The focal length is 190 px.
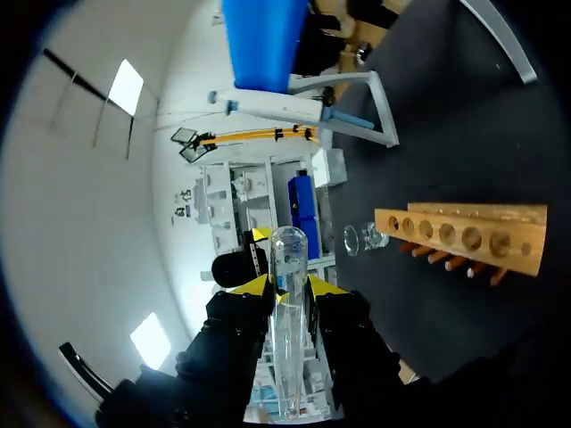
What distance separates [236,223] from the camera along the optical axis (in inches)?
81.31

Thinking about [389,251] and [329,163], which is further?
[329,163]

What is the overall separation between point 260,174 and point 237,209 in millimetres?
564

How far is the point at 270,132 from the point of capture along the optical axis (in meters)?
1.772

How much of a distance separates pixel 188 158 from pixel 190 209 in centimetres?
73.0

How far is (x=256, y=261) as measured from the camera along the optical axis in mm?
338

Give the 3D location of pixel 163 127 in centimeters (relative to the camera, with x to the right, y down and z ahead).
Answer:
(-187.9, -122.7, 215.8)

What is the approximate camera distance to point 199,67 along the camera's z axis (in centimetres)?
219.0

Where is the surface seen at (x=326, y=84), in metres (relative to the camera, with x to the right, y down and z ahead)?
(0.066, -0.220, 0.275)

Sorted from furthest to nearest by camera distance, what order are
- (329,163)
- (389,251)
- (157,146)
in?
(157,146), (329,163), (389,251)

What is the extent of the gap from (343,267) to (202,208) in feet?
6.872

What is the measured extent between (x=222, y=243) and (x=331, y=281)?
1311mm

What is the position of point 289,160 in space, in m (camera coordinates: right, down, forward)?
(0.001, -0.589, 2.212)

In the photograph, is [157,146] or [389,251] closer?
[389,251]

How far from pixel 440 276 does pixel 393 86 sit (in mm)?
329

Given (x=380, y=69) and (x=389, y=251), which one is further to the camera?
(x=389, y=251)

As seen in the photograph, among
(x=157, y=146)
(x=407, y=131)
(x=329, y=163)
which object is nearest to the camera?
(x=407, y=131)

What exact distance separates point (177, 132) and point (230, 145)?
84.6 cm

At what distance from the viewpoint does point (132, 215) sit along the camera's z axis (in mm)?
1668

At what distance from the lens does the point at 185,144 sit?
1455mm

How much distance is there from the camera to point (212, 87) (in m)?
2.243

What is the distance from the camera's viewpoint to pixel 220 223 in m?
1.828

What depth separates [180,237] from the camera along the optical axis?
2.227 meters
